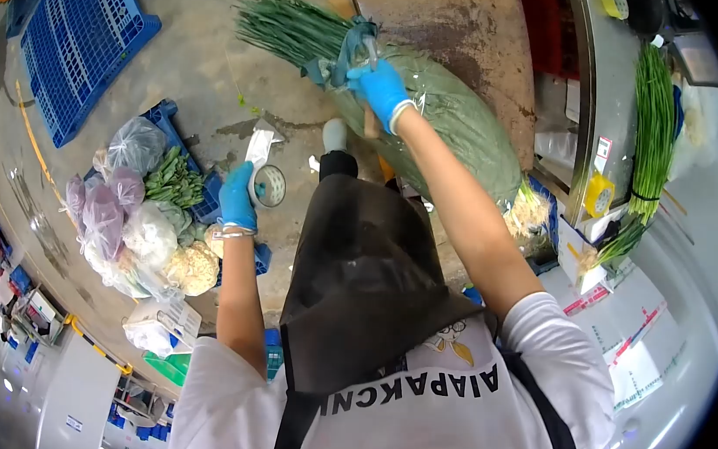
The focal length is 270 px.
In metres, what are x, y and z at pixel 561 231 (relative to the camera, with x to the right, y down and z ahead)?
(1.119, 0.045, 1.165)

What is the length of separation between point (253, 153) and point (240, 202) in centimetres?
10.4

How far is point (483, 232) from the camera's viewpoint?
0.308 metres

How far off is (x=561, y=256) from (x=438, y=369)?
5.094 feet

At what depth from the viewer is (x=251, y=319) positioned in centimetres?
38.8

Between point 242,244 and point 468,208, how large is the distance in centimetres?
34.9

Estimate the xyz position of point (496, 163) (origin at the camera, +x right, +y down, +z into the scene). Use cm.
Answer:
(29.2, -12.5, 50.2)

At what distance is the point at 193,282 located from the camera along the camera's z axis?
1.237m

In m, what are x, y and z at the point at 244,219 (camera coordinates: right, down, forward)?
(-0.188, -0.008, 0.413)

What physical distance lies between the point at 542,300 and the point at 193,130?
4.689 feet

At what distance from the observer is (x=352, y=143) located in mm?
1167

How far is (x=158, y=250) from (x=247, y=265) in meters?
0.846

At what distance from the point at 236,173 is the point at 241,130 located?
0.831 m

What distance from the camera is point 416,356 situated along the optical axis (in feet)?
0.711

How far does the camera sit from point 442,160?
1.099 ft

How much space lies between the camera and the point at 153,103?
38.03 inches

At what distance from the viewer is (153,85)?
0.928 meters

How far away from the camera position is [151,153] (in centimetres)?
83.7
